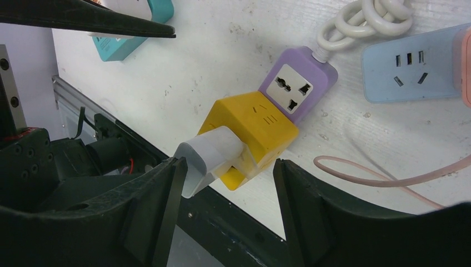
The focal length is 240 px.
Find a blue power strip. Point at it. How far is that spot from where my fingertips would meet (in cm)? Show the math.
Where the fingertips would meet: pixel (228, 162), depth ≈ 14.9 cm
Blue power strip: pixel (406, 63), depth ≈ 16.4 cm
Forward = object depth − fingertip depth = 16.4 − 14.9 = 1.5 cm
Right of the fingertips ≈ 12.2 cm
Down from the fingertips ≈ -6.6 cm
Distance = √(forward² + right² + down²) = √(1.5² + 12.2² + (-6.6)²) = 14.0 cm
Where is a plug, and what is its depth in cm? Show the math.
Position in the image: (300, 79)
Opposite edges: (275, 105), (315, 59)
Apparent size = √((315 − 275)² + (105 − 59)²) = 61 px
True size ≈ 5.2 cm
Depth = focal length × true size ÷ apparent size = 240 × 5.2 ÷ 61 = 20.5 cm
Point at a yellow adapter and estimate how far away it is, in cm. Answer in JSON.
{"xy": [244, 112], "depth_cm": 19.5}
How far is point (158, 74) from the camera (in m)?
0.359
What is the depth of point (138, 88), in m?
0.399
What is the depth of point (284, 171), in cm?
12.6
